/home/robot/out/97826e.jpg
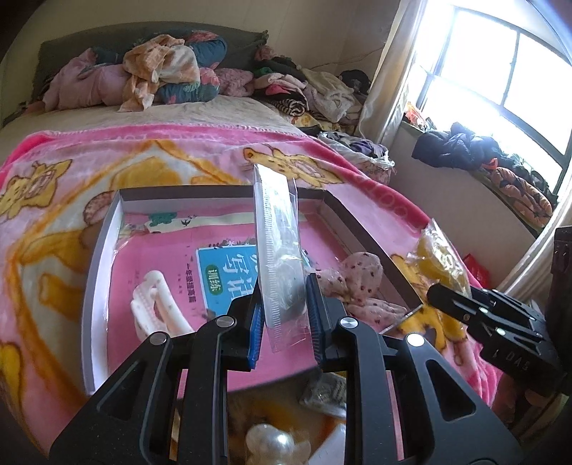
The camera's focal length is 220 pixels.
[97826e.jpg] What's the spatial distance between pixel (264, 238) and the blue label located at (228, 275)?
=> About 12.3 cm.
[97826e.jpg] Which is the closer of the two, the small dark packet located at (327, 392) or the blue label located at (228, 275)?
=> The small dark packet.
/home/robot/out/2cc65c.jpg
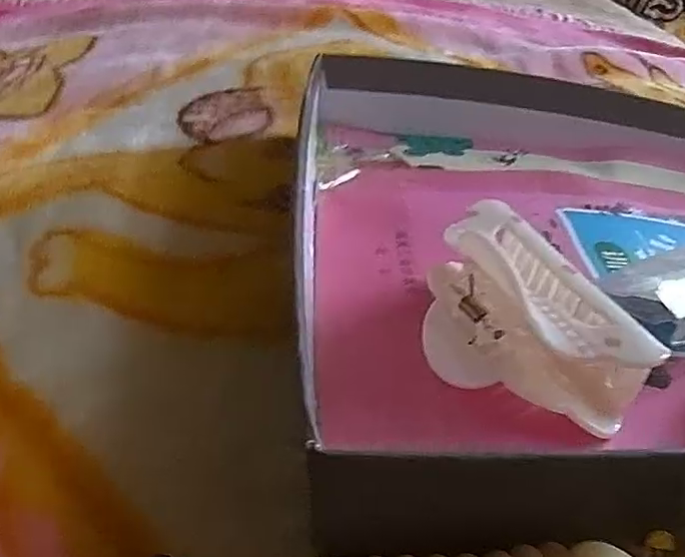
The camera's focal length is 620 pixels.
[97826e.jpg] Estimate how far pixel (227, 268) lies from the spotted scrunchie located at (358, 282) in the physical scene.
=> About 12.9 cm.
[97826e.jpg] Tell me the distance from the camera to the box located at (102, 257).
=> About 14.7 cm.
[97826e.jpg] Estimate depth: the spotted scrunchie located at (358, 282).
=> About 20.4 cm.
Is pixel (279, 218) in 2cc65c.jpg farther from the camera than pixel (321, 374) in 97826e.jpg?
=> Yes.
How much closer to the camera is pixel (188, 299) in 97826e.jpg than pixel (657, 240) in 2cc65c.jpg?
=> 4.9 cm.
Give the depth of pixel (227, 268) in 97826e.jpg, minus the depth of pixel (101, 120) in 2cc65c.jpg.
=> -7.8 cm.
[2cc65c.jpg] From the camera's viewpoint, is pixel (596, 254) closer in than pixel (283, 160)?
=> Yes.
